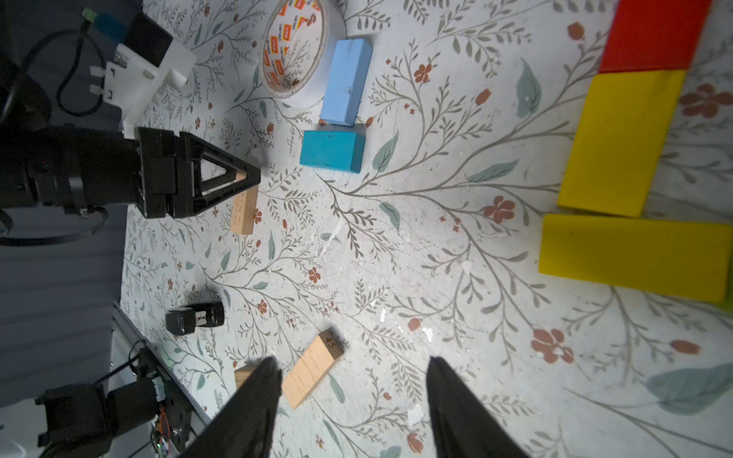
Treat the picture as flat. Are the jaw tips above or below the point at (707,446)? above
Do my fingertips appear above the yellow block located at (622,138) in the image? no
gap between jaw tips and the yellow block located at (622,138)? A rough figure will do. 6 in
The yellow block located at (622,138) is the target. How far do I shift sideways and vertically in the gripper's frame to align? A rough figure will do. 5 in to the right, 3 in up
